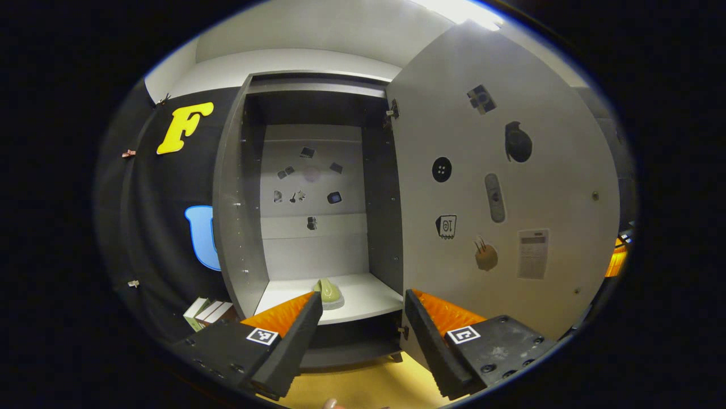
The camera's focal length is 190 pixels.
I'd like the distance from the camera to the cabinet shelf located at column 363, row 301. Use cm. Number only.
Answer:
38
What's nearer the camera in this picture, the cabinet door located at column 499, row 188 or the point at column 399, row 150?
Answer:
cabinet door located at column 499, row 188
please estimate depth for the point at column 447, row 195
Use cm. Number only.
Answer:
24
